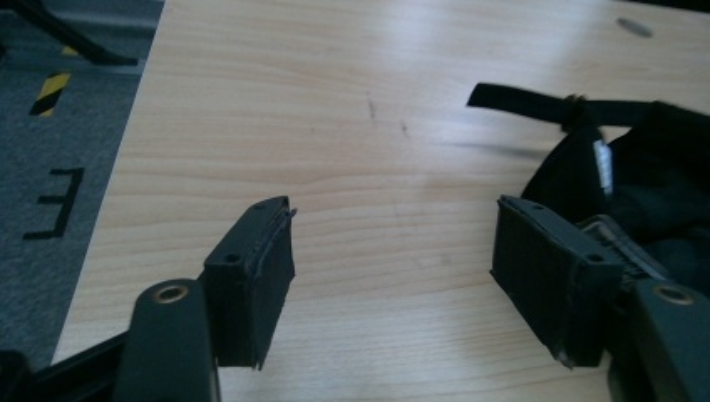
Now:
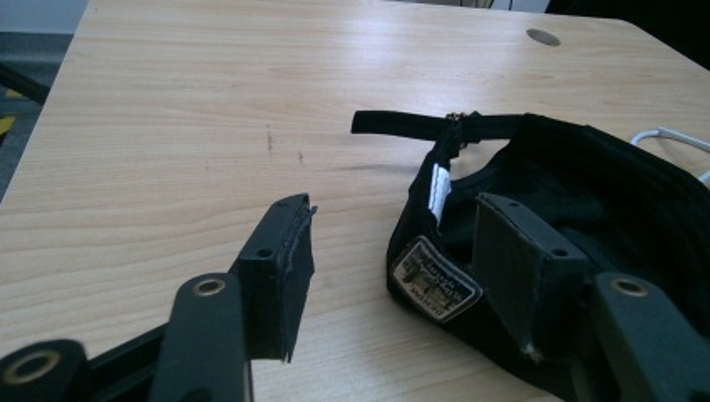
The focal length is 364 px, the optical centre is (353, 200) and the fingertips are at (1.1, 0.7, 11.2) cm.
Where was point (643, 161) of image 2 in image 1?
out of view
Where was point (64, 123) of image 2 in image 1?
[170, 71]
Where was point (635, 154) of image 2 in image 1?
out of view
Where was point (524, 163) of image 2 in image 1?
[643, 154]
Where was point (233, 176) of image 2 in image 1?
[339, 141]
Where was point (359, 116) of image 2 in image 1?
[478, 89]
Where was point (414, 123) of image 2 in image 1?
[532, 101]
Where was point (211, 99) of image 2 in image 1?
[309, 61]
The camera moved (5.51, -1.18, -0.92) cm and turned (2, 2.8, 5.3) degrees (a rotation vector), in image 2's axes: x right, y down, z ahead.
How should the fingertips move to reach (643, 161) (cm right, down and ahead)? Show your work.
In image 1: out of view, so can't triangulate
Estimated depth: about 21.7 cm
Right of the camera: about 17.6 cm
Down from the camera: about -2.3 cm
From the fingertips = (right, down, depth) - fingertips = (17.6, -2.3, 21.7) - (1.1, 0.7, 11.2) = (16.5, -3.0, 10.5) cm
Between the fingers? no
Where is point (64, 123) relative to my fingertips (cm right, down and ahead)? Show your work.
In image 1: (170, 71)
Lens distortion: small
With the camera's turn undone = (170, 71) rotated by (-2, -2.8, -5.3) degrees = (138, 100)
Parallax in x = 138 - 64 = 74 px
Pixels from centre = 138 - 353 = -215 px
Depth = (focal length * move right - pixels from centre * move ahead) / parallax = (364 * 5.51 - (-215) * (-0.92)) / 74 = (2005.64 - 197.8) / 74 = 1807.84 / 74 = 24.4 cm
Right of the camera: about -19.6 cm
Down from the camera: about -5.3 cm
From the fingertips = (right, down, depth) - fingertips = (-19.6, -5.3, 24.4) - (1.1, 0.7, 11.2) = (-20.7, -6.0, 13.2) cm
Between the fingers? no
